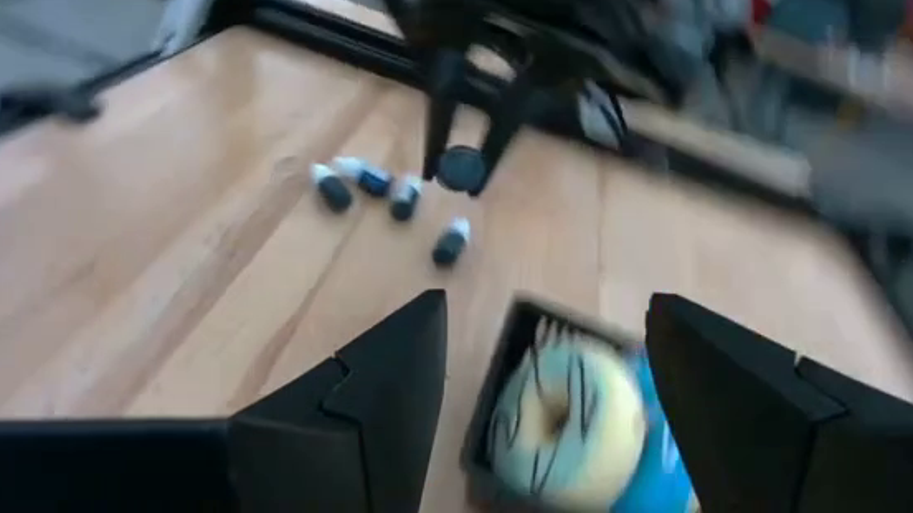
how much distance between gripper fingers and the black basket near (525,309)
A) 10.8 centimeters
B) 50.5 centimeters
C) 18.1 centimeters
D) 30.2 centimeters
C) 18.1 centimeters
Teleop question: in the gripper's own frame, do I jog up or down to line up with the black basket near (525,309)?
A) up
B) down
B) down
